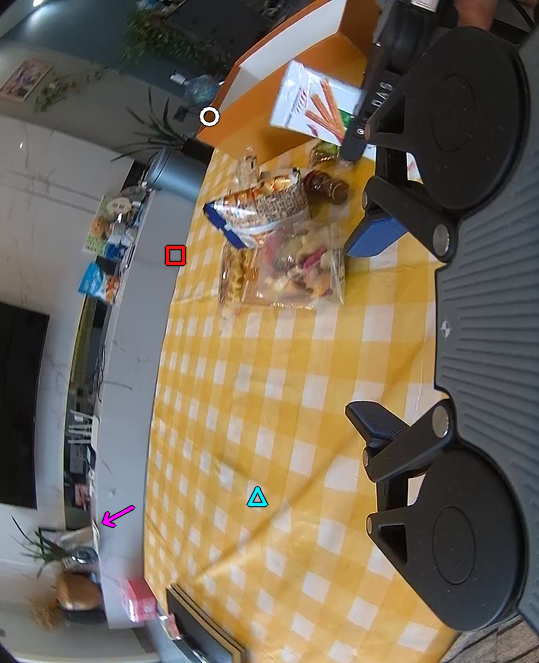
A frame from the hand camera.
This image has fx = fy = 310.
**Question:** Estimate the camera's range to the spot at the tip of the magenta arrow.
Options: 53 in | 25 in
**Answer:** 53 in

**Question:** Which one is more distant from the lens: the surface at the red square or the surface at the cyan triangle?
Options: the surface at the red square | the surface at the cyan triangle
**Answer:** the surface at the red square

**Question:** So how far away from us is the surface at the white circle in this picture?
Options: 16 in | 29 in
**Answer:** 16 in

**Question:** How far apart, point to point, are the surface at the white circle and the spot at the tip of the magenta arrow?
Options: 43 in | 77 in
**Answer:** 77 in

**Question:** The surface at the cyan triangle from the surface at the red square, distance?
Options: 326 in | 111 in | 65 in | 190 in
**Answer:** 65 in

